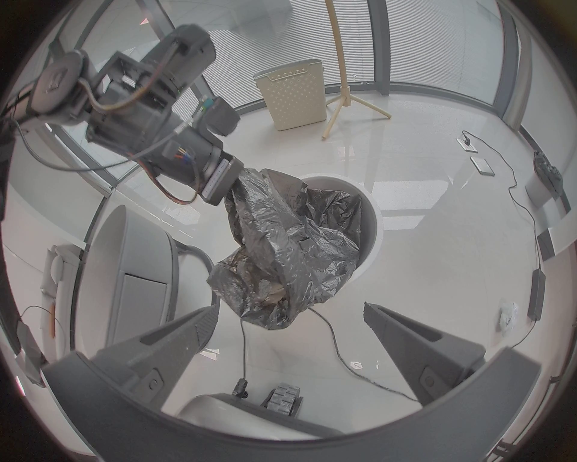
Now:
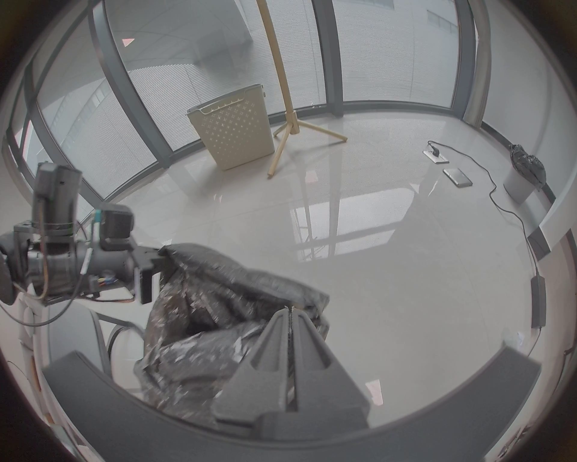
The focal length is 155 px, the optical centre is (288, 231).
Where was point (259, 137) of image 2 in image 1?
[315, 105]
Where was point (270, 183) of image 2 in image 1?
[324, 144]
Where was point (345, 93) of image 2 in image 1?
[393, 73]
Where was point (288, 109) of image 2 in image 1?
[343, 84]
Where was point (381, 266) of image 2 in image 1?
[407, 214]
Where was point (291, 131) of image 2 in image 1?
[343, 103]
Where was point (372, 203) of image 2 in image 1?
[405, 170]
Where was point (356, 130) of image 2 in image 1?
[399, 110]
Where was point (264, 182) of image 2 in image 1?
[318, 143]
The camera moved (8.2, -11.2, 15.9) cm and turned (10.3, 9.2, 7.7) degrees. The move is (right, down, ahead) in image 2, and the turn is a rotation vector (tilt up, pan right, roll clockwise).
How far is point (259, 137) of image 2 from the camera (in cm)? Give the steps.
Match in image 1: (315, 105)
Lens distortion: too large to triangulate
Estimated depth ≈ 69.5 cm
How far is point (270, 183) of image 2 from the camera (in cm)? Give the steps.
Match in image 1: (324, 144)
Lens distortion: too large to triangulate
Estimated depth ≈ 64.1 cm
